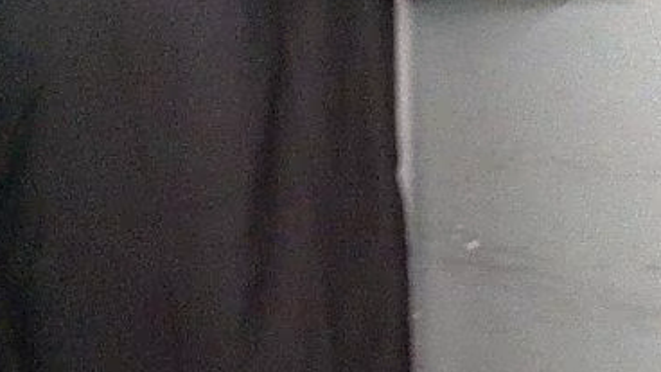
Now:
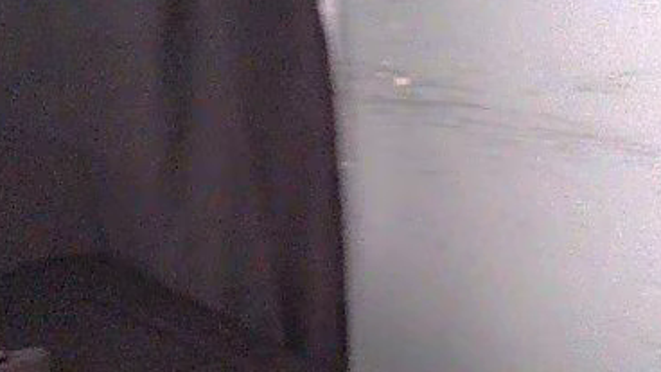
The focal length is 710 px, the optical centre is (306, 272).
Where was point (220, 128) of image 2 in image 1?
[298, 277]
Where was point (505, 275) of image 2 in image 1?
out of view
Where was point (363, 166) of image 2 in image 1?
[433, 318]
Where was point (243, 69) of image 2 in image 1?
[323, 224]
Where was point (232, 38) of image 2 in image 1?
[315, 197]
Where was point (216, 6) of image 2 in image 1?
[302, 169]
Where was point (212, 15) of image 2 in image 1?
[299, 176]
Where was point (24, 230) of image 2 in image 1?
[110, 366]
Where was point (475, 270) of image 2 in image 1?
out of view
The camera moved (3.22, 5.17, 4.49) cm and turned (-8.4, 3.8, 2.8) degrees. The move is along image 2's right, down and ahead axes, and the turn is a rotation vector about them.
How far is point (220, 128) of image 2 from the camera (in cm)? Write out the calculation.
Same point in image 1: (298, 277)
Lens distortion: small
Corrected for the turn = (298, 277) rotated by (8.4, -3.8, -2.8) degrees = (248, 174)
Shift in y = 174 - 128 = 46 px
Pixels from centre = 174 - 272 = -98 px
Depth = (focal length × move down - pixels from centre × move ahead) / shift = (710 × 5.17 - (-98) × 4.49) / 46 = (3670.7 - (-440.02)) / 46 = 4110.72 / 46 = 89.4 cm
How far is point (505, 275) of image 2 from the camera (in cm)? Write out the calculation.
Same point in image 1: out of view, so can't triangulate
Estimated depth ≈ 81.4 cm
